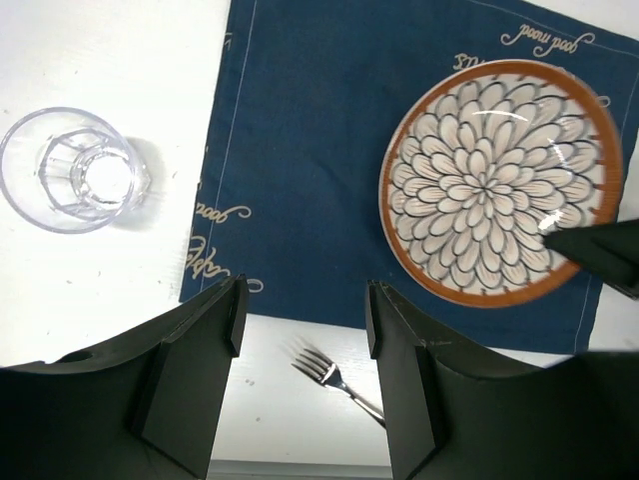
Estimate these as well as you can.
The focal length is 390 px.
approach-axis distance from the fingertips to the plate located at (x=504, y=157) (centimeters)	19.7
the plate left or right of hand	right
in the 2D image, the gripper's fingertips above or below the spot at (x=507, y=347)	above
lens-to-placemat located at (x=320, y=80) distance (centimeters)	37.1
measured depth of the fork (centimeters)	40.2
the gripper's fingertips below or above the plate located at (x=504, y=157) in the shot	below
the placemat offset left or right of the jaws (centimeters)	right: 0.5
